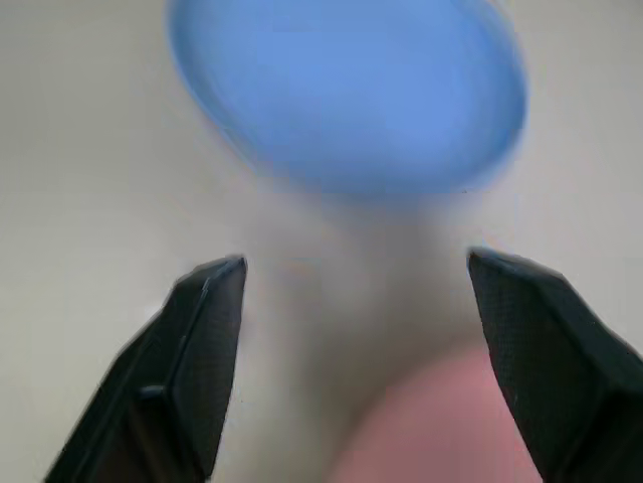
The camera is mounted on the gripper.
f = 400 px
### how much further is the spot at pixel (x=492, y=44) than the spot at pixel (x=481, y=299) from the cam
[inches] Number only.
6.6

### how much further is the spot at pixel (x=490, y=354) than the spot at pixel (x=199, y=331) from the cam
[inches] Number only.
0.9

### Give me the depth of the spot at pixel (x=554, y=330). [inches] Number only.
2.6

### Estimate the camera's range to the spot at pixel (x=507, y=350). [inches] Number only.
3.2

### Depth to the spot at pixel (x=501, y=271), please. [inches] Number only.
3.3

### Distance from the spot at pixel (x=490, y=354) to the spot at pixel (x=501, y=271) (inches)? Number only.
0.8

